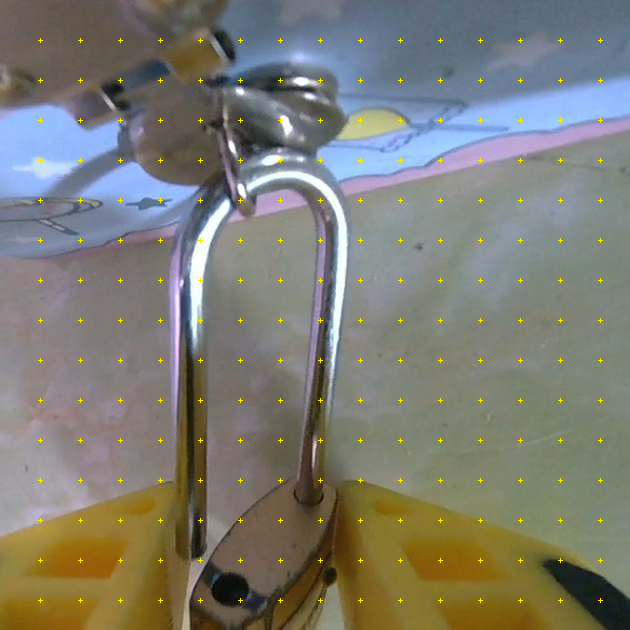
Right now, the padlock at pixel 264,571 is 2.5cm from the gripper tips.
